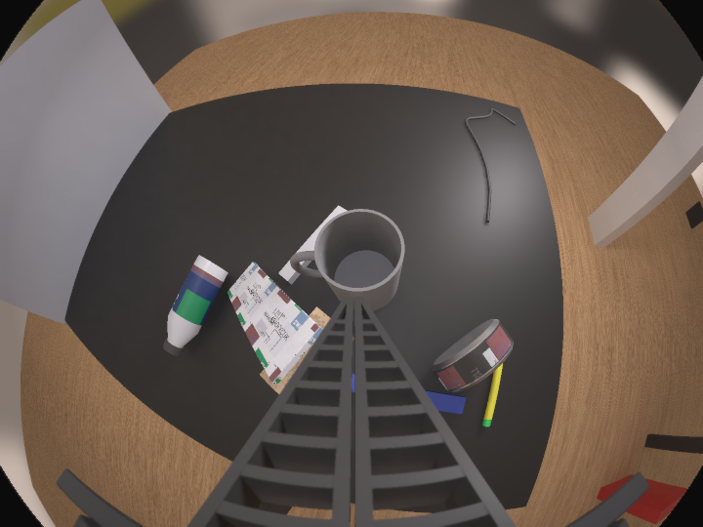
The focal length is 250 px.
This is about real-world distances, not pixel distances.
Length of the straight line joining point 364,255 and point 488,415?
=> 25.4cm.
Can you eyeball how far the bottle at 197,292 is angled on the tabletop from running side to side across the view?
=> 66 degrees.
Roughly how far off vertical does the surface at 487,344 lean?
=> 84 degrees.
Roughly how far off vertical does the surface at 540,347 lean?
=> 90 degrees.
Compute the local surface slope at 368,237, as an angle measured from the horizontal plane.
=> 90 degrees.
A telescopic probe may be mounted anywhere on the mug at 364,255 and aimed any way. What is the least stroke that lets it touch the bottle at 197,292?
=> 11.3cm.
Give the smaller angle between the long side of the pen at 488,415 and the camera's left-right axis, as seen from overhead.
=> 76 degrees.
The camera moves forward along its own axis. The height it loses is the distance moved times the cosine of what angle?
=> 23 degrees.
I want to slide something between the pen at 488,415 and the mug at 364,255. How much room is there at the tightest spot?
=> 15.2cm.
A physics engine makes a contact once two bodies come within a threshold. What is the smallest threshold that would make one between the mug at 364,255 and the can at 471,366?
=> 8.7cm.
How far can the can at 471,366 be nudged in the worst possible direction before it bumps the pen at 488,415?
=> 1.9cm.
